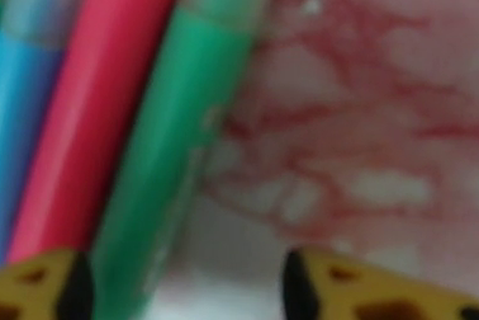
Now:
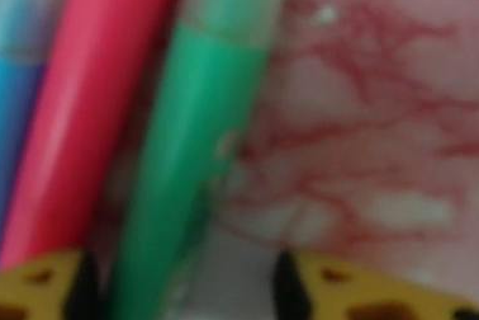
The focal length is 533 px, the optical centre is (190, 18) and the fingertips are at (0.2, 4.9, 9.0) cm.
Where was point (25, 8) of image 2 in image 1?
[49, 0]
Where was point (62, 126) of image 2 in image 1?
[79, 106]
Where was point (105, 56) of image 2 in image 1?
[119, 42]
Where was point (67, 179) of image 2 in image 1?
[82, 155]
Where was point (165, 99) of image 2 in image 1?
[161, 74]
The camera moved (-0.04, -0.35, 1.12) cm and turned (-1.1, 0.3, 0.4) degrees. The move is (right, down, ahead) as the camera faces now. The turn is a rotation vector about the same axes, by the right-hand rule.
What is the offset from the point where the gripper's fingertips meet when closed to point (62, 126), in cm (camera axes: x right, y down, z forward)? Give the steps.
Same point in image 1: (79, 106)
Lens distortion: small
Corrected for the turn = (79, 106) rotated by (1.1, -0.3, -0.4) degrees = (77, 96)
Parallax in y = 96 − 126 = -30 px
Pixels from centre = 96 − 18 = 78 px
Depth = (focal length × move down − pixels from centre × move ahead) / parallax = (533 × (-0.35) − 78 × 1.12) / (-30) = (-186.55 − 87.36) / (-30) = -273.91 / (-30) = 9.1 cm
Right of the camera = (x − centre x) × depth / focal length = (62 − 190) × 9.1 / 533 = -2.2 cm
Down from the camera = (y − centre y) × depth / focal length = (126 − 18) × 9.1 / 533 = 1.8 cm
Offset = (right, down, depth) − fingertips = (-2.2, 1.8, 9.1) − (0.2, 4.9, 9.0) = (-2.4, -3.1, 0.1) cm
Would the fingertips close on that exact spot? no
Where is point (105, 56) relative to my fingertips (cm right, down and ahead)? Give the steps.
Same point in image 1: (119, 42)
Lens distortion: small
Corrected for the turn = (119, 42) rotated by (1.1, -0.3, -0.4) degrees = (116, 32)
Parallax in y = 32 − 56 = -24 px
Pixels from centre = 32 − 18 = 14 px
Depth = (focal length × move down − pixels from centre × move ahead) / parallax = (533 × (-0.35) − 14 × 1.12) / (-24) = (-186.55 − 15.68) / (-24) = -202.23 / (-24) = 8.4 cm
Right of the camera = (x − centre x) × depth / focal length = (105 − 190) × 8.4 / 533 = -1.3 cm
Down from the camera = (y − centre y) × depth / focal length = (56 − 18) × 8.4 / 533 = 0.6 cm
Offset = (right, down, depth) − fingertips = (-1.3, 0.6, 8.4) − (0.2, 4.9, 9.0) = (-1.5, -4.3, -0.6) cm
Would the fingertips close on that exact spot? no
